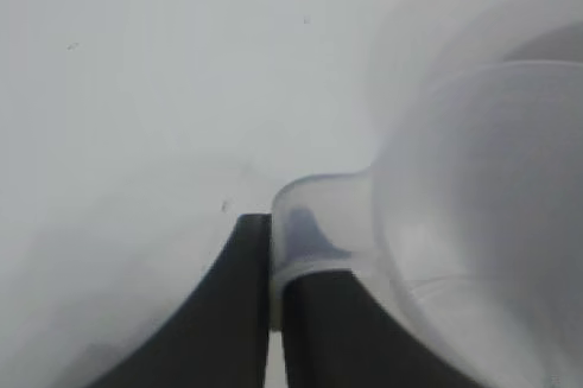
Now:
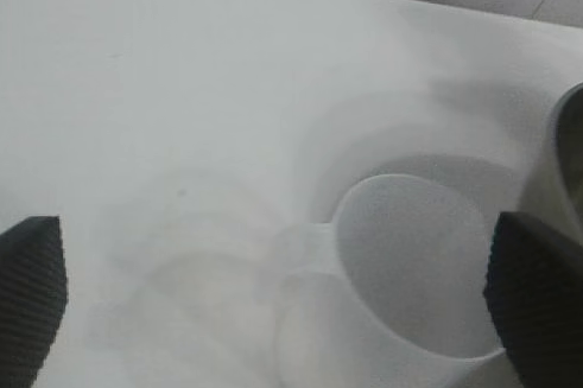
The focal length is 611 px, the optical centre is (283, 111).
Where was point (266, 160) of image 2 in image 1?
[329, 112]
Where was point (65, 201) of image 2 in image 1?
[65, 268]
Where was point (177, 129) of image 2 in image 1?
[193, 111]
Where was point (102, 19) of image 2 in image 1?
[51, 0]
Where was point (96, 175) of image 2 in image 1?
[99, 213]
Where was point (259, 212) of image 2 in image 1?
[346, 189]
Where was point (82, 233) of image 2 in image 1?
[102, 309]
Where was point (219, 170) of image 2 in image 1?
[269, 147]
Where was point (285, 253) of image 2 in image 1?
[405, 236]
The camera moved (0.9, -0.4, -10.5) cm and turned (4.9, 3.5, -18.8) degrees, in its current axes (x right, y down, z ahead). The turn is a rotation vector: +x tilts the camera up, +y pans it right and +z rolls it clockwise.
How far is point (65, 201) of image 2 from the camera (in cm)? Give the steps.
Match in image 1: (65, 268)
Lens distortion: small
Corrected for the turn = (65, 268) rotated by (-4.9, -3.5, 18.8) degrees = (-33, 239)
Parallax in x = -33 − 65 = -98 px
Pixels from centre = -33 − 283 = -316 px
Depth = (focal length × move right − pixels from centre × move ahead) ÷ parallax = (611 × 0.9 − (-316) × (-10.5)) ÷ (-98) = (549.9 − 3318) ÷ (-98) = -2768.1 ÷ (-98) = 28.2 cm
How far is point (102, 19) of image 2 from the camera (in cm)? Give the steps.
Match in image 1: (51, 0)
Lens distortion: small
Corrected for the turn = (51, 0) rotated by (-4.9, -3.5, 18.8) degrees = (53, -25)
Parallax in x = 53 − 102 = -49 px
Pixels from centre = 53 − 283 = -230 px
Depth = (focal length × move right − pixels from centre × move ahead) ÷ parallax = (611 × 0.9 − (-230) × (-10.5)) ÷ (-49) = (549.9 − 2415) ÷ (-49) = -1865.1 ÷ (-49) = 38.1 cm
